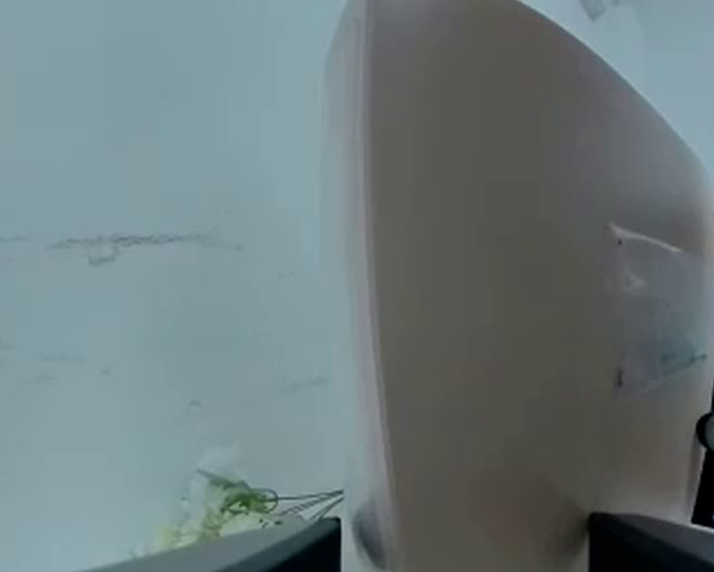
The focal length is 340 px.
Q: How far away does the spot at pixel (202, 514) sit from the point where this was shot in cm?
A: 22.9 centimetres.
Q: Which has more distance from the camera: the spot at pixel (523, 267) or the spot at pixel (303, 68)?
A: The spot at pixel (303, 68).
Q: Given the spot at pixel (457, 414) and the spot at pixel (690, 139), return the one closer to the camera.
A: The spot at pixel (457, 414).
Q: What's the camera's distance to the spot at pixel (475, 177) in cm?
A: 6.9 centimetres.
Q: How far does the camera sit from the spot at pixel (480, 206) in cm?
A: 6.9 centimetres.
